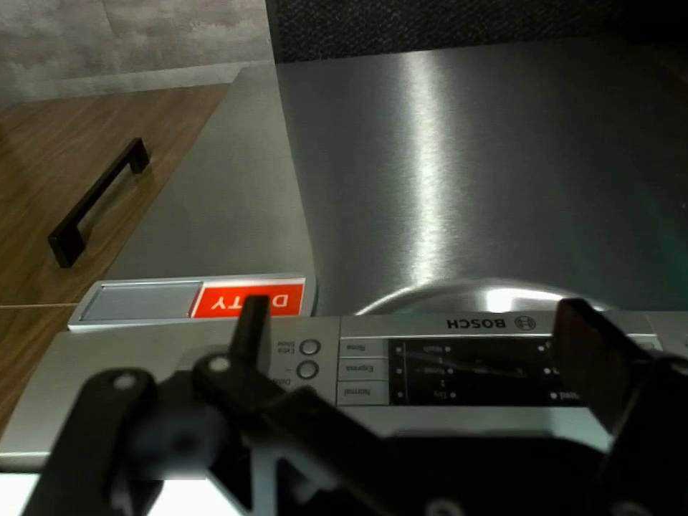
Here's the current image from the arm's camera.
closer to camera: the spot at pixel (676,239) or the spot at pixel (56,96)?
the spot at pixel (676,239)
What's the z-distance of the spot at pixel (421,46) from the camera?
925 mm
camera distance: the spot at pixel (19,271) less than the spot at pixel (175,396)? True or false?
false
the depth at the spot at pixel (410,368)?
304 mm
what depth is the spot at pixel (98,233) at
513 mm
